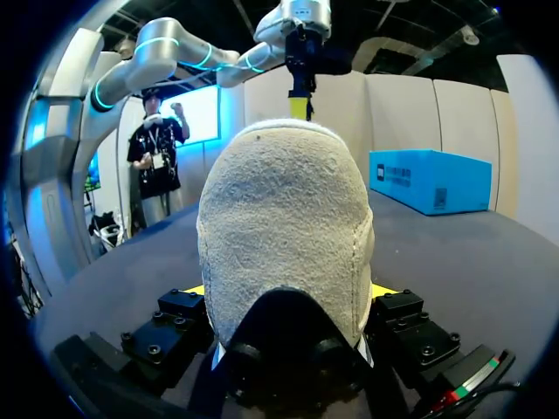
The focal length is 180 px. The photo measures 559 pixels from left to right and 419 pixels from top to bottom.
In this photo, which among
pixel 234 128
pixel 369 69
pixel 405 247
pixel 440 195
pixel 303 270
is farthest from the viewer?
pixel 369 69

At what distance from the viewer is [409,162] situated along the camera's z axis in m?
0.37

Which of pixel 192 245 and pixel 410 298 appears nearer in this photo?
pixel 410 298

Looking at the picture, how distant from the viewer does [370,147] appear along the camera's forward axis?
5.557 ft

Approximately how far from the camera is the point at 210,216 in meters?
0.07

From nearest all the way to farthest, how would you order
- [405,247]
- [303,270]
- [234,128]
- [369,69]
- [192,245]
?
[303,270] < [405,247] < [192,245] < [234,128] < [369,69]

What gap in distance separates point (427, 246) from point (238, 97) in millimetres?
2156

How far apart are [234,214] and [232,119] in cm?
207.4

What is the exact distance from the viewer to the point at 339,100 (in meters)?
1.47

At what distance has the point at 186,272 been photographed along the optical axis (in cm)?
18.3

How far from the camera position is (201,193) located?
191.9cm

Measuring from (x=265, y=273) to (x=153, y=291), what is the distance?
0.17 metres

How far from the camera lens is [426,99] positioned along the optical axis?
1.27m

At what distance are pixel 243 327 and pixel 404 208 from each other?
43.7 cm

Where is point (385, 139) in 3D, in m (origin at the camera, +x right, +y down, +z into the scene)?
(0.985, -0.792, 1.626)

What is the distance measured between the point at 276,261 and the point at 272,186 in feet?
0.09

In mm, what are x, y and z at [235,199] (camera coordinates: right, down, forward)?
(-21, -6, 67)

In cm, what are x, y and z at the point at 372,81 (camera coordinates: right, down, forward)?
(88.6, -145.7, 147.2)

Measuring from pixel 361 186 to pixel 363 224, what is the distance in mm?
16

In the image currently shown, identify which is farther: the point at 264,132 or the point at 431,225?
the point at 431,225

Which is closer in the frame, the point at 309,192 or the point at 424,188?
the point at 309,192

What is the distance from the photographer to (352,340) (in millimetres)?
64

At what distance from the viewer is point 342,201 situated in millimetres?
67
